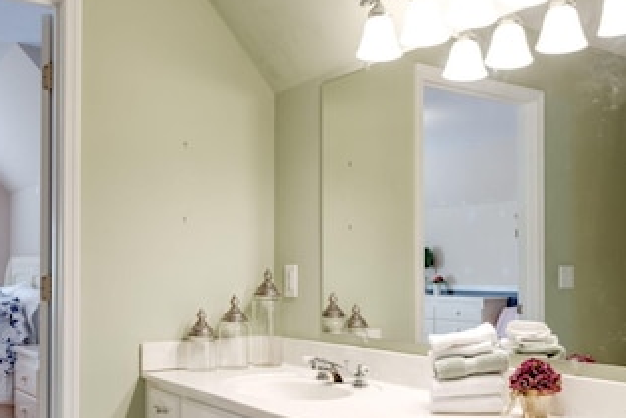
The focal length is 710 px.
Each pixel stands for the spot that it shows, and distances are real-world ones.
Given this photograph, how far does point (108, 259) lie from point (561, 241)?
1501 millimetres

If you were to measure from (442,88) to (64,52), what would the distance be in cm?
126

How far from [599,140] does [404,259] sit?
779mm

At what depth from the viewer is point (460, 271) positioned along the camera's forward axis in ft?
7.05

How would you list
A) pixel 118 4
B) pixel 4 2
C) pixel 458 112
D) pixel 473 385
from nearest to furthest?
pixel 473 385, pixel 458 112, pixel 118 4, pixel 4 2

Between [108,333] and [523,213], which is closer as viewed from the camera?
[523,213]

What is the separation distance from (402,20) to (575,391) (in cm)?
126

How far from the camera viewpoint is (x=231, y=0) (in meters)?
2.73

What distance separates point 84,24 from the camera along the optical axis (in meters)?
2.51

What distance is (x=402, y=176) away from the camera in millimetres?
2406

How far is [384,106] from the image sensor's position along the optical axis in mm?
2461

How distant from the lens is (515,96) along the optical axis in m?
1.99

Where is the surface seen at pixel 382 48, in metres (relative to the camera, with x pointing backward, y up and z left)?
(-2.22, 0.48, -0.21)

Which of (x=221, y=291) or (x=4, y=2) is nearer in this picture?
(x=221, y=291)

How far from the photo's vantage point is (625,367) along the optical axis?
5.37 feet

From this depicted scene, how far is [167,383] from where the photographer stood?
2.32 m

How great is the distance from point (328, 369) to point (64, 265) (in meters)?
0.95

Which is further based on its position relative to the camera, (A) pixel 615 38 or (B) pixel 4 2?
(B) pixel 4 2

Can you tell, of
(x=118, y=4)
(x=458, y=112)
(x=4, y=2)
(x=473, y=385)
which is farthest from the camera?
(x=4, y=2)

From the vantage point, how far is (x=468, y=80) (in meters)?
2.11

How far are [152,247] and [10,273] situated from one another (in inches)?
193

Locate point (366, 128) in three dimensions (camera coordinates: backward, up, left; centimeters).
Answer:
(-254, 28, -19)

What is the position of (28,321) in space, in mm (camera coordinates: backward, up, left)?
(-5011, -805, 2020)
